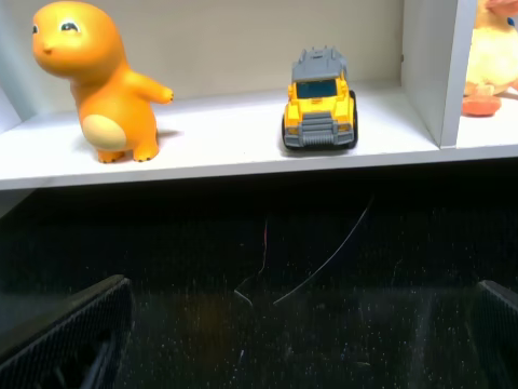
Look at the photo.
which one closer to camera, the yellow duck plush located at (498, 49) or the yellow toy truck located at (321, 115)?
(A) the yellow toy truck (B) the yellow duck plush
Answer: (A)
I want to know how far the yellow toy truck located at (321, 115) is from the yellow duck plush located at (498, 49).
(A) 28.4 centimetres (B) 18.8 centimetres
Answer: (B)
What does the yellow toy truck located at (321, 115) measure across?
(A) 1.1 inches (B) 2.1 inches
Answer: (B)
